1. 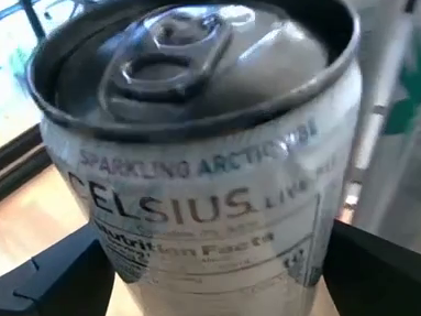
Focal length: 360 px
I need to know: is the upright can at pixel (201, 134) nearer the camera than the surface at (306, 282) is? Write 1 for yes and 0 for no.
1
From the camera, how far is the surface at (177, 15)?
Roughly 0.069m.
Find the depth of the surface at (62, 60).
I'd estimate 0.067m.
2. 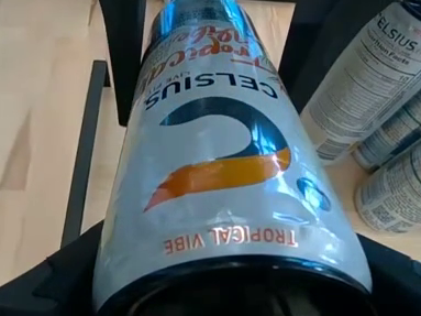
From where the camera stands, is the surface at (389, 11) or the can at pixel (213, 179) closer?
The can at pixel (213, 179) sits closer.
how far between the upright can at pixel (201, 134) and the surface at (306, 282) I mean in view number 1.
That's roughly 0.051m.
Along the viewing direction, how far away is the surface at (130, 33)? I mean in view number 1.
0.068m from the camera.
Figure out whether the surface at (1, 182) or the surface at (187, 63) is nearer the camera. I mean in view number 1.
I'd say the surface at (187, 63).
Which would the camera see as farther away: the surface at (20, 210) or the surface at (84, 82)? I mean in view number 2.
The farther one is the surface at (84, 82).
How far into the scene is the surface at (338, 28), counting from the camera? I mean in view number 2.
0.138m, roughly.
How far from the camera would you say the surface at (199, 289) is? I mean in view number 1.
I'd estimate 0.068m.
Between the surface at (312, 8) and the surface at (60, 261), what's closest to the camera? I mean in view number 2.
It looks like the surface at (60, 261) is nearer.
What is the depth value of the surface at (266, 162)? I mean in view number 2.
The surface at (266, 162) sits about 0.075m away.
